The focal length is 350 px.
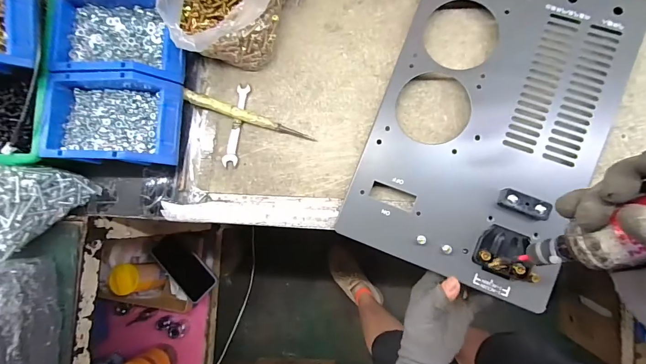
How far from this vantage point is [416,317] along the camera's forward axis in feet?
1.30

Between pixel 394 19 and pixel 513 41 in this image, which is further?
pixel 394 19

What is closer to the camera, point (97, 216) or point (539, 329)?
point (97, 216)

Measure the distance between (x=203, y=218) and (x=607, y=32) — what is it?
1.767 feet

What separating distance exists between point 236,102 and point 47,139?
0.23 meters

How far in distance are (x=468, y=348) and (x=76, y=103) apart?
0.95 meters

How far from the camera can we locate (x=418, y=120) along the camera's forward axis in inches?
17.17

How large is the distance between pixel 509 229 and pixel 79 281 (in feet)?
1.82

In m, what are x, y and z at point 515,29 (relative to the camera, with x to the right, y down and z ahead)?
(0.226, -0.179, 0.406)

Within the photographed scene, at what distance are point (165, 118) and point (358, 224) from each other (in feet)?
0.91

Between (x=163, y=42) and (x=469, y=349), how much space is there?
0.92m

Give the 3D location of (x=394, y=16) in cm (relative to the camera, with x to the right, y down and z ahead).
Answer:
(9.4, -21.5, 45.1)

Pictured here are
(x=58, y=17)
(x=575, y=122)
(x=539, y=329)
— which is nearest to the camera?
(x=575, y=122)

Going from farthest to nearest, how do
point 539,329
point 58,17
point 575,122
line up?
point 539,329
point 58,17
point 575,122

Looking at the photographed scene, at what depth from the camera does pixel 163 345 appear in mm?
876

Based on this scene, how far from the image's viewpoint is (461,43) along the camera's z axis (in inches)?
17.16

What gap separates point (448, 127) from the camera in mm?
431

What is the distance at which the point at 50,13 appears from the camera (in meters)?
0.44

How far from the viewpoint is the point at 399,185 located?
1.353ft

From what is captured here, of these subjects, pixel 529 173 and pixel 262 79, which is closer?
pixel 529 173

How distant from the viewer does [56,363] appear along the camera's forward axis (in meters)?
0.45

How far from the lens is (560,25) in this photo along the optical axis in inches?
15.88

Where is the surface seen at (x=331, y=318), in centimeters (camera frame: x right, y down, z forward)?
(3.1, 47.1, 119.7)
